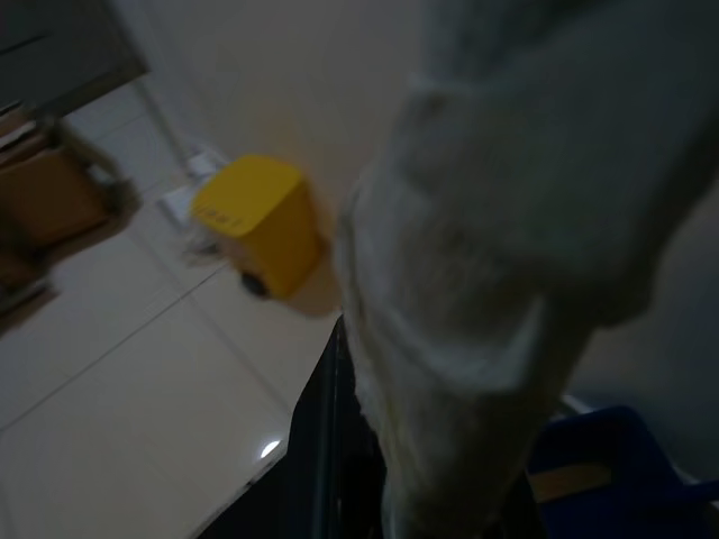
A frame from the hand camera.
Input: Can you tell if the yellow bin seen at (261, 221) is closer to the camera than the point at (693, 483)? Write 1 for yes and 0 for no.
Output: 0
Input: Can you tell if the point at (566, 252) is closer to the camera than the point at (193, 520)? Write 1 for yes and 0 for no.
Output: 1
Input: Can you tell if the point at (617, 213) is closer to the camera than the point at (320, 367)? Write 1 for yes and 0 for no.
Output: 1
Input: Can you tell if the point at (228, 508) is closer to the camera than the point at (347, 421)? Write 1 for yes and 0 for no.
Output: 0
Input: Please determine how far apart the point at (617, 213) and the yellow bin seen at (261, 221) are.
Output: Around 89.4 cm
